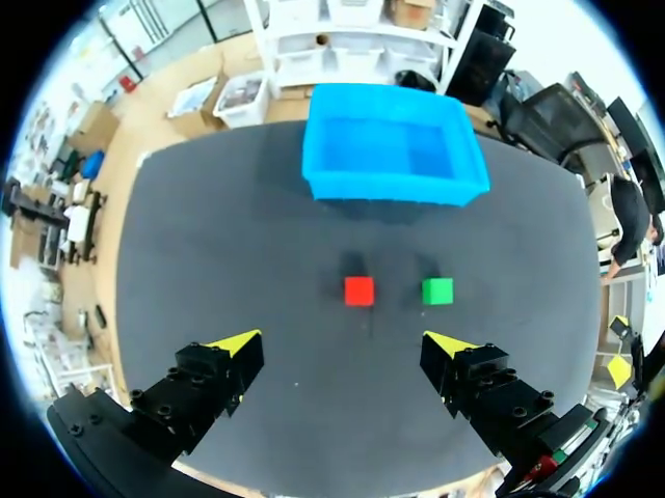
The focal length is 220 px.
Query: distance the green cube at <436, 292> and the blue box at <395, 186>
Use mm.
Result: 134 mm
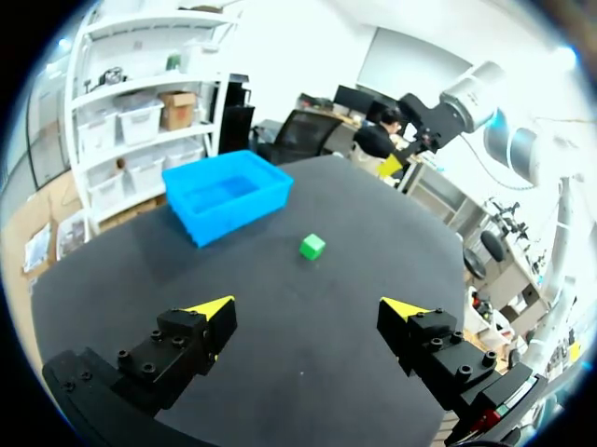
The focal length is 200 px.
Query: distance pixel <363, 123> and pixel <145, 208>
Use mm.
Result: 2759 mm
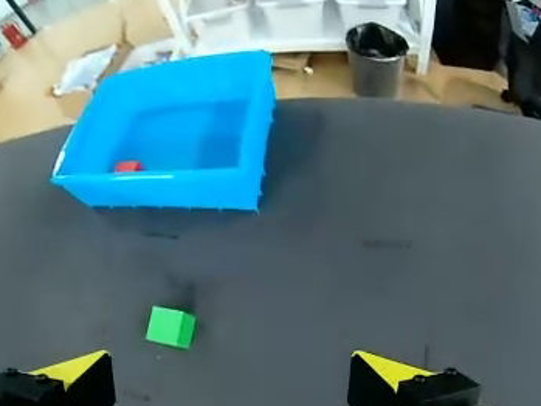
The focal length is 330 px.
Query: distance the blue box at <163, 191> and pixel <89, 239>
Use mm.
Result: 126 mm
